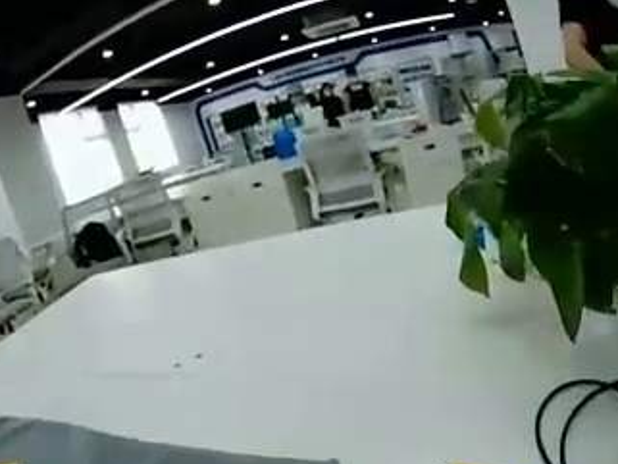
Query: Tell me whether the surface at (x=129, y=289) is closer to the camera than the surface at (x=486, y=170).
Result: No
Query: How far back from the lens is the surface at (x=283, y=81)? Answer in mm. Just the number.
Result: 6139
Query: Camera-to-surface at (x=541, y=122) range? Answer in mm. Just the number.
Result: 317
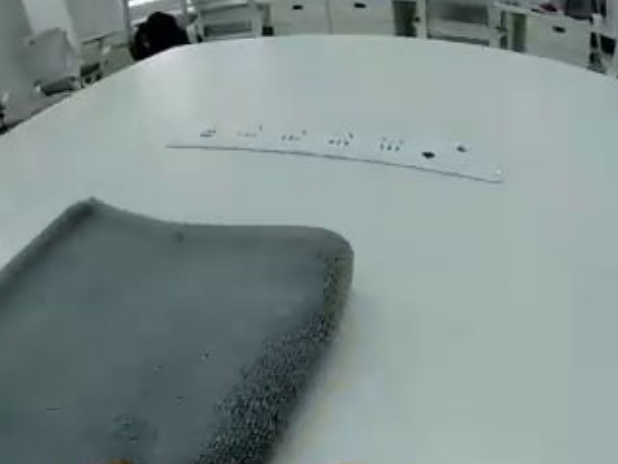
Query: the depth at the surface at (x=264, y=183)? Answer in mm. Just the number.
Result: 285
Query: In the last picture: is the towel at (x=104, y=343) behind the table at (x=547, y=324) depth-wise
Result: No
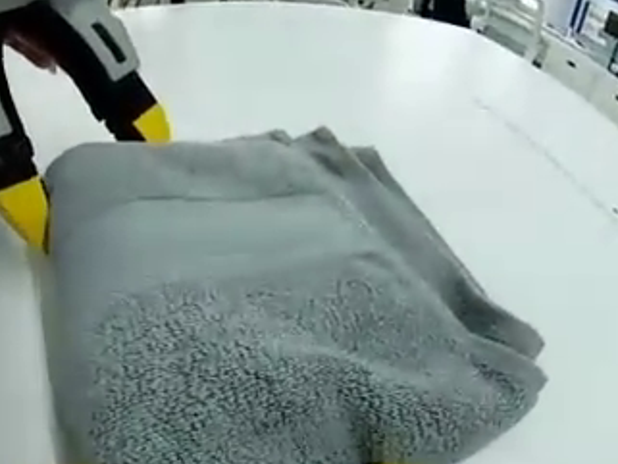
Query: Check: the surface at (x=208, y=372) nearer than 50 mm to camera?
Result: No
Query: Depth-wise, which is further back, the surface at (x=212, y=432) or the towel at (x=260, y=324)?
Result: towel at (x=260, y=324)
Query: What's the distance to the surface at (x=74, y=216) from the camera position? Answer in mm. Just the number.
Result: 150
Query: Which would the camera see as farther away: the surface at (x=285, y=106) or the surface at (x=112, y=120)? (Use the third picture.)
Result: surface at (x=285, y=106)
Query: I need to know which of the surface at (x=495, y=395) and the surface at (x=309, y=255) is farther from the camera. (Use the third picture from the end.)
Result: surface at (x=309, y=255)
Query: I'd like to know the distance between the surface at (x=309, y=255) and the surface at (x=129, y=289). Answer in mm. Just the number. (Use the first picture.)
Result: 478
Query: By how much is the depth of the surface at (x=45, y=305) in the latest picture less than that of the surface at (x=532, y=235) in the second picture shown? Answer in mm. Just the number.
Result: 70
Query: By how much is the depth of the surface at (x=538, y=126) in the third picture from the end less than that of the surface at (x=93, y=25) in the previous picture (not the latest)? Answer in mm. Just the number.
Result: 3101
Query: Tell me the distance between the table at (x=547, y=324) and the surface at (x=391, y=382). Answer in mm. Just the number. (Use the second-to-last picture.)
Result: 87
